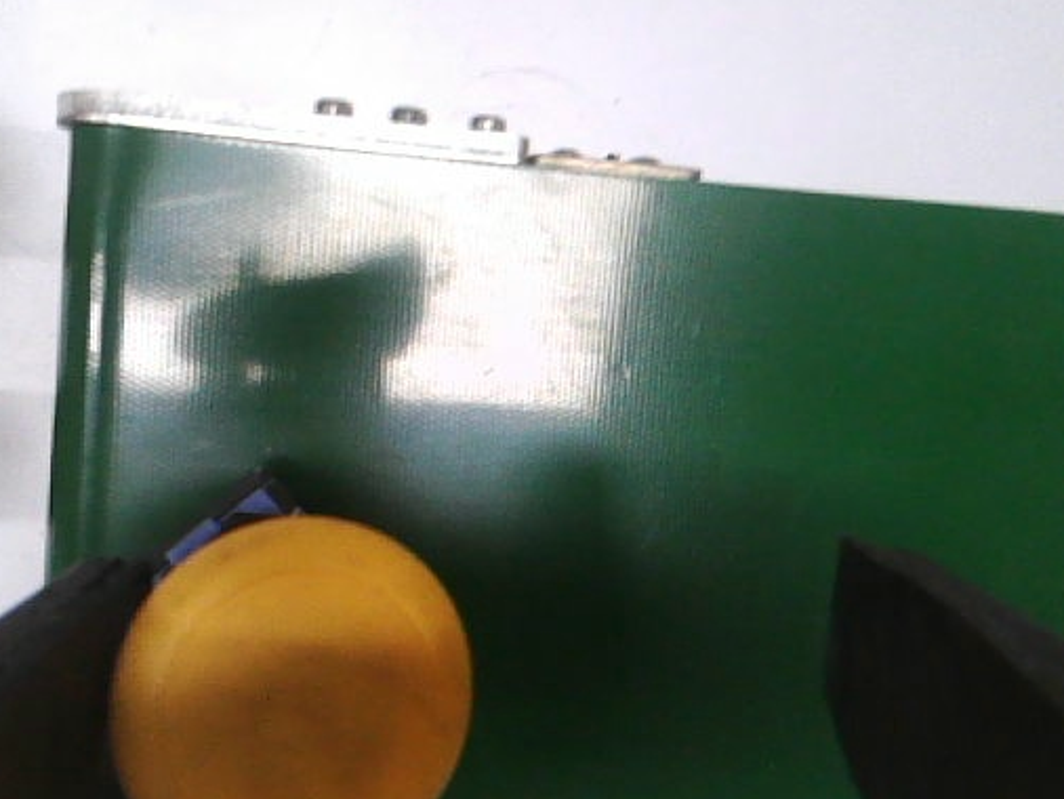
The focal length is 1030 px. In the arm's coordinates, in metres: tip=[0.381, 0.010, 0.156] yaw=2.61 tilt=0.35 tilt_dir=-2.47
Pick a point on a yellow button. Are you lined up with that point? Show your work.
Yellow button: pixel (291, 694)
Where the gripper would land: (487, 683)
Error right in the picture: about -0.021 m
Error up in the picture: about 0.004 m
Picture right, in the arm's axes = (cos(yaw), sin(yaw)) = (cos(2.61), sin(2.61)) = (-0.862, 0.507)
Picture up, in the arm's axes = (-sin(yaw), cos(yaw)) = (-0.507, -0.862)
Move = error right * picture right + error up * picture up = -0.021 * (-0.862, 0.507) + 0.004 * (-0.507, -0.862) = (0.016, -0.014) m
Goal = tip + move = (0.381, 0.010) + (0.016, -0.014) = (0.397, -0.004) m
Length of the move = sqrt(0.016^2 + (-0.014)^2) = 0.021 m
Lined up (within 0.02 m)? 0.021 >= 0.02, so no
